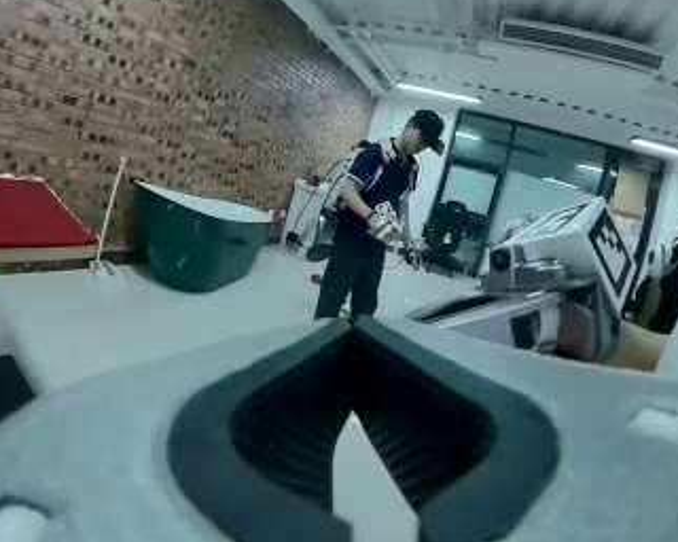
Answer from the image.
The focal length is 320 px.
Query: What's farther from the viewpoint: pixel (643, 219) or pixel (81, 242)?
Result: Pixel (643, 219) is deeper.
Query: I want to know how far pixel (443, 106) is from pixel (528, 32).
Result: Close to 2.64 metres.
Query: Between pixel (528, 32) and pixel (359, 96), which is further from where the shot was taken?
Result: Pixel (359, 96) is further away.
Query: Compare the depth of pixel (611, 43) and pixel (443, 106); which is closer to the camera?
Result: Pixel (611, 43).
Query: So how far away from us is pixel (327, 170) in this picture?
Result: Roughly 4.41 metres from the viewpoint.
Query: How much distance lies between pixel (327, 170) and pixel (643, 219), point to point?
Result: I'd say 5.03 metres.
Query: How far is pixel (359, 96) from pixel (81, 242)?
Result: About 4.61 metres, straight-line.
